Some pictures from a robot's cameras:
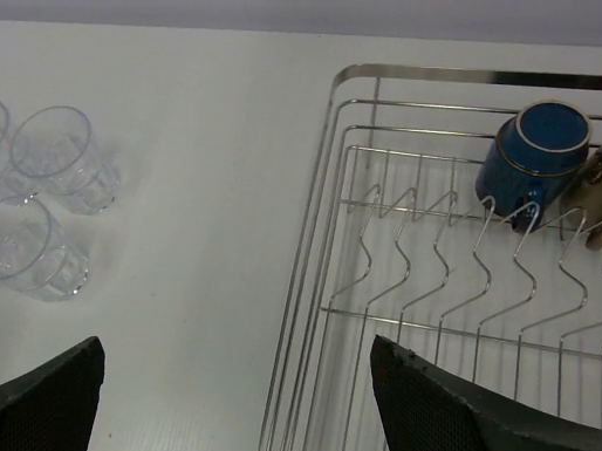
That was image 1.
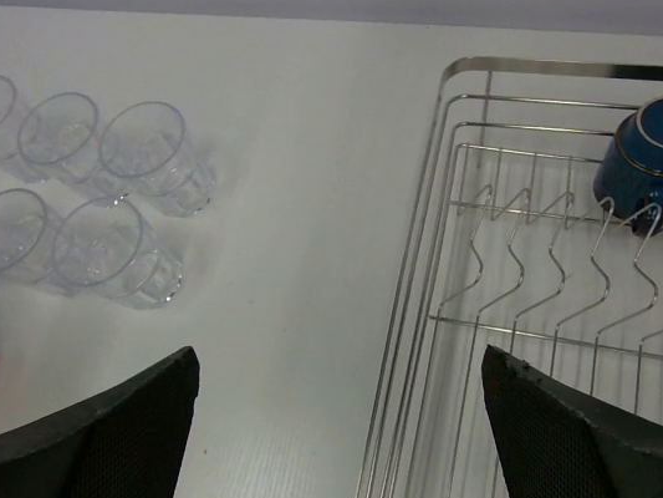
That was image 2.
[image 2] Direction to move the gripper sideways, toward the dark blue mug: right.
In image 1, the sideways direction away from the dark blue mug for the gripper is left.
